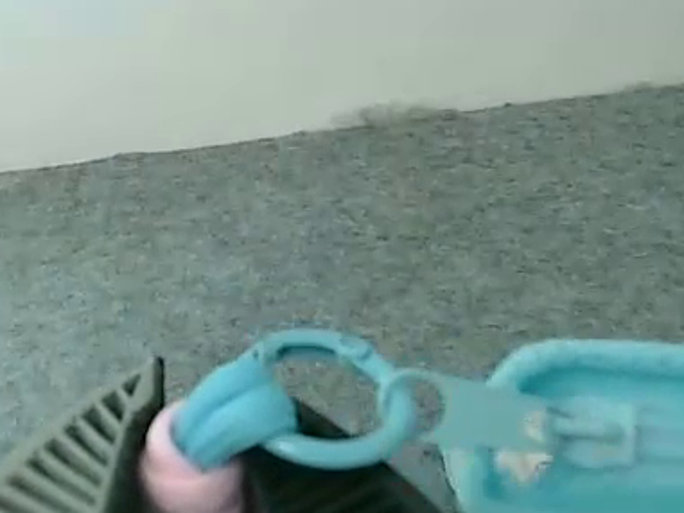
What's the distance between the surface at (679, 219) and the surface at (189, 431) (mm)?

353

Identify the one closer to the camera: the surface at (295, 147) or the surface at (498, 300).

surface at (498, 300)

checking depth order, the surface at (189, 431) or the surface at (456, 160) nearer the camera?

surface at (189, 431)

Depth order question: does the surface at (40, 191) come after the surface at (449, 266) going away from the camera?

Yes.

